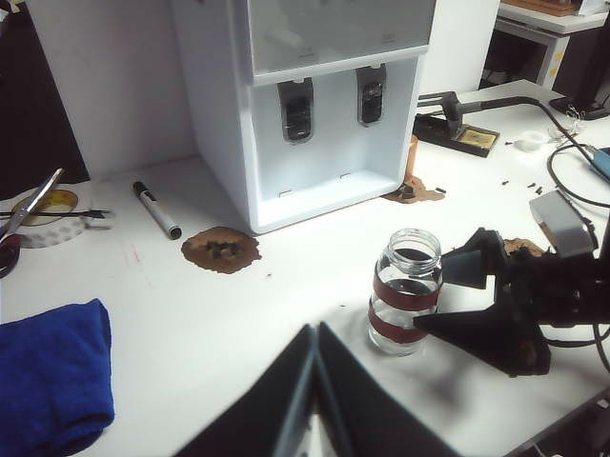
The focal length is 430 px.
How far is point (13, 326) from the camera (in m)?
0.461
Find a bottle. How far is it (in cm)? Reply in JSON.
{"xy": [407, 280], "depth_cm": 38.2}
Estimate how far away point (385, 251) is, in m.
0.401
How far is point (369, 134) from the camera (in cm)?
64.1
